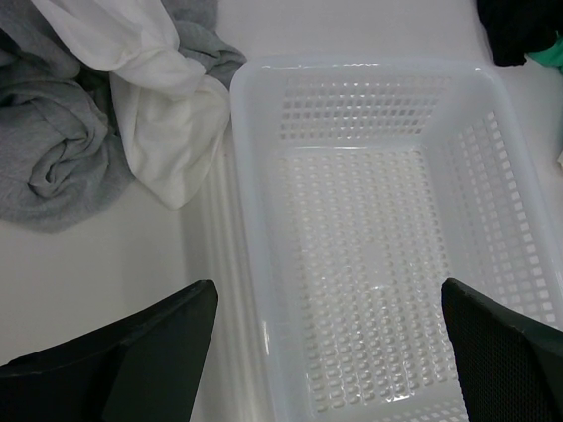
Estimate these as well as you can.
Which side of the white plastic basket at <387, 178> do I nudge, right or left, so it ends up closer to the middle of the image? Right.
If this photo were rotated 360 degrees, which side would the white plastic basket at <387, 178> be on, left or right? Right.
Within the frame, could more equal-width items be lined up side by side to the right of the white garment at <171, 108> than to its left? Yes.
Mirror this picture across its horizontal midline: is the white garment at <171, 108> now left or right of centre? Left.
